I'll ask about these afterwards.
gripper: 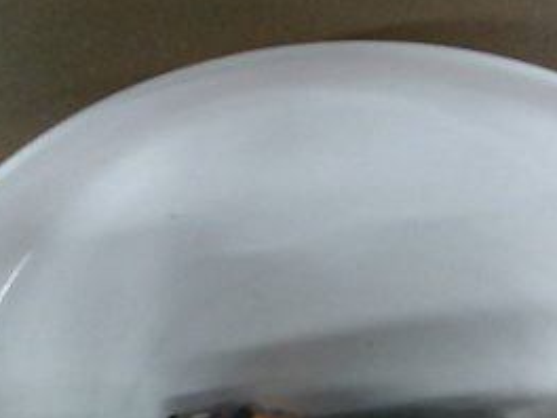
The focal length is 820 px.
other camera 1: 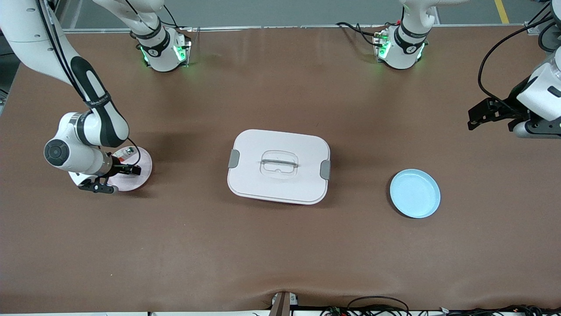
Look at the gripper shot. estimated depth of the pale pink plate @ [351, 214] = 0.146 m
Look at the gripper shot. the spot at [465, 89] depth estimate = 0.133 m
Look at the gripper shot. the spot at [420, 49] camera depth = 0.129 m
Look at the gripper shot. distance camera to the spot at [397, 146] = 0.140 m
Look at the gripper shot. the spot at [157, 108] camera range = 0.137 m
